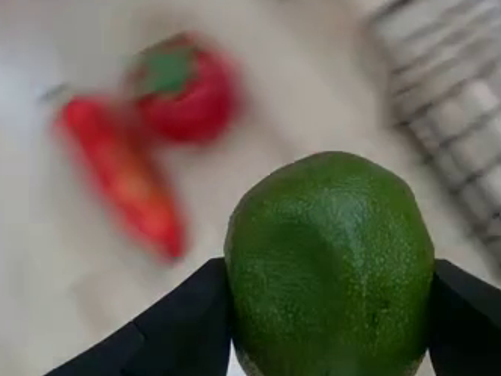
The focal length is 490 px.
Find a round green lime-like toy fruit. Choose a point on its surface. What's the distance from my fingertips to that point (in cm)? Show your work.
Where the fingertips would meet: at (338, 284), depth ~ 10.9 cm
Round green lime-like toy fruit: at (329, 280), depth ~ 8.4 cm
Forward = object depth - fingertip depth = 8.4 - 10.9 = -2.5 cm
Right of the fingertips ~ -0.4 cm
Down from the fingertips ~ -0.5 cm
Straight-line distance = sqrt(forward**2 + right**2 + down**2) = sqrt((-2.5)**2 + (-0.4)**2 + (-0.5)**2) = 2.6 cm
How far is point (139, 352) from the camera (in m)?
0.066
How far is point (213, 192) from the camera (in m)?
0.329
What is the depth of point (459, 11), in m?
0.347
